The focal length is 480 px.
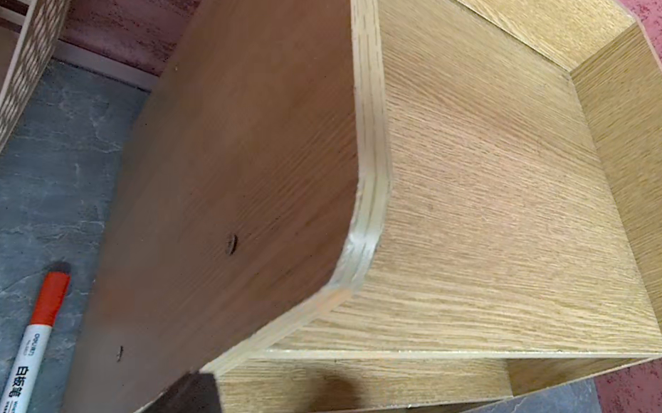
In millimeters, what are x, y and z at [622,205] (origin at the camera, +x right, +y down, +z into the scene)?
(242, 3, 362)

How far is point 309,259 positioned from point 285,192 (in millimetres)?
31

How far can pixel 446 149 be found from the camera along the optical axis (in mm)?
276

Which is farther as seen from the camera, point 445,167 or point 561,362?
point 561,362

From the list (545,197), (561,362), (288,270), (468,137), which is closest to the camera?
(288,270)

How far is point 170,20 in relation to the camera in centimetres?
53.6

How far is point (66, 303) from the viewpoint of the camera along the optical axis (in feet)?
1.541

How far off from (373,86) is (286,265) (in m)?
0.056

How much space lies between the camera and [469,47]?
0.337m

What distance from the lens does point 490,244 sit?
0.265 meters

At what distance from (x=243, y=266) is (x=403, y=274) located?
0.076m

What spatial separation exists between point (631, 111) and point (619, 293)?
152 mm

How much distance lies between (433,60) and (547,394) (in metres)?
0.597

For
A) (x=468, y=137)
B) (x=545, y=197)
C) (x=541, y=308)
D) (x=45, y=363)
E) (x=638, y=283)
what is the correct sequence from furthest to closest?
(x=45, y=363), (x=638, y=283), (x=545, y=197), (x=468, y=137), (x=541, y=308)

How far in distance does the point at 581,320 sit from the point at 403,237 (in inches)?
5.47

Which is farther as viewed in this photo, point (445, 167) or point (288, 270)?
point (445, 167)

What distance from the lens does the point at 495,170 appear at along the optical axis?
295mm

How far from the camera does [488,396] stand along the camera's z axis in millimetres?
428

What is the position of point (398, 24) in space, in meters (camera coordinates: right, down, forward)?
(0.044, -0.111, 0.300)

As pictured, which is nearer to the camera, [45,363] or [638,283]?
[638,283]

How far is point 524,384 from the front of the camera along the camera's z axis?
433 mm

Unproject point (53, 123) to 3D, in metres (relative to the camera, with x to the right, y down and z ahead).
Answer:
(-0.248, -0.078, 0.515)

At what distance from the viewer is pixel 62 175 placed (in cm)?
50.2
